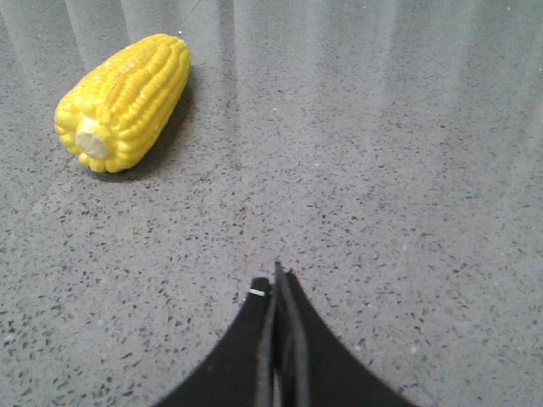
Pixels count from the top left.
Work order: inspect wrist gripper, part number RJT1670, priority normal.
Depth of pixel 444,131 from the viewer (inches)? Looking through the camera, pixel 444,131 is about 11.3 inches away.
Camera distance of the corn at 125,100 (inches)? The corn at 125,100 lies at roughly 8.8 inches from the camera.
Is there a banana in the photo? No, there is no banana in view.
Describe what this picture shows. A yellow toy ear of corn lies on a speckled grey surface, with the dark tips of a gripper at the bottom edge.
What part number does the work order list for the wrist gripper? Part number RJT1670
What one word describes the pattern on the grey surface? Speckled
